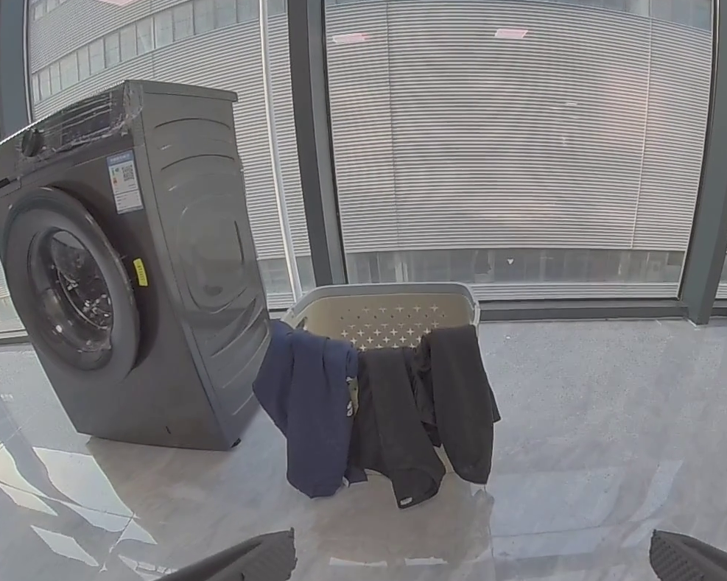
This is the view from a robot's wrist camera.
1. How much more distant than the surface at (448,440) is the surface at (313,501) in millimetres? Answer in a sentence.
My estimate is 122 mm.
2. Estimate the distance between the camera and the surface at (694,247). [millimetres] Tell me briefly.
1172 mm from the camera.
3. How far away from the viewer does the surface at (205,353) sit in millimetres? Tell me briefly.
Roughly 857 mm.
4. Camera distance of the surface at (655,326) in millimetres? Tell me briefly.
Looks like 1193 mm.
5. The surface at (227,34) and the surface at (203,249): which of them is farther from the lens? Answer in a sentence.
The surface at (227,34) is deeper.
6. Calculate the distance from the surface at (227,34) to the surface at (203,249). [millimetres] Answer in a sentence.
My estimate is 913 mm.
